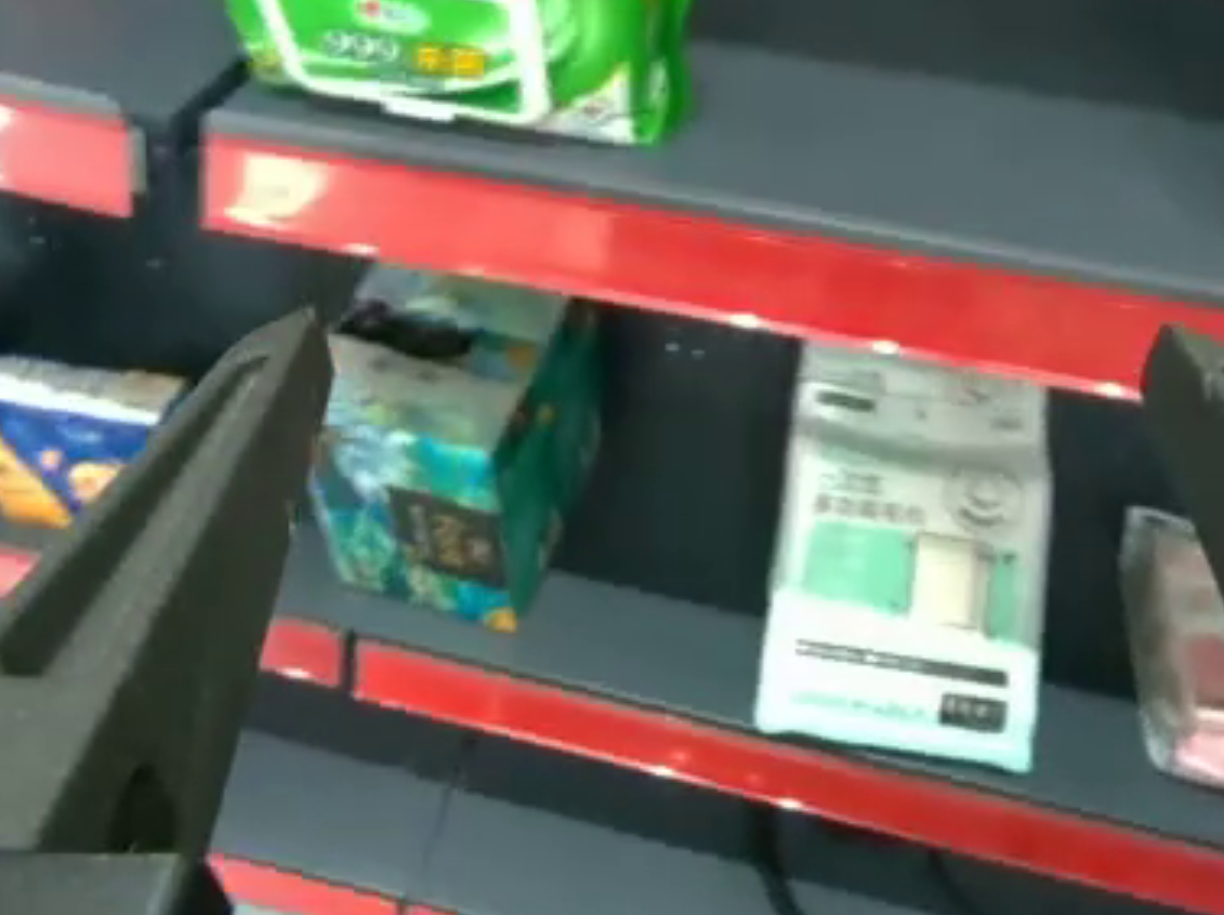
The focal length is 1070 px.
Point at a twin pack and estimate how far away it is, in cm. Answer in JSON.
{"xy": [900, 663], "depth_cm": 67.9}
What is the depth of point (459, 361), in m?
0.666
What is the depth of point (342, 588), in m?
0.804
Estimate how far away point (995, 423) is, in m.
0.749
